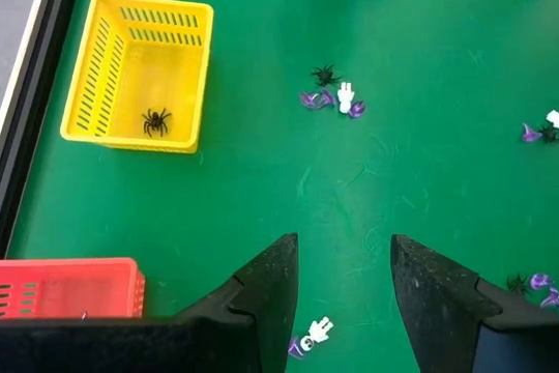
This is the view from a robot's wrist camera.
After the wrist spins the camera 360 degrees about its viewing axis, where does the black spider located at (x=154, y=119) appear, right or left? Left
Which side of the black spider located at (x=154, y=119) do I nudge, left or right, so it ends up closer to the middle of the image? Left
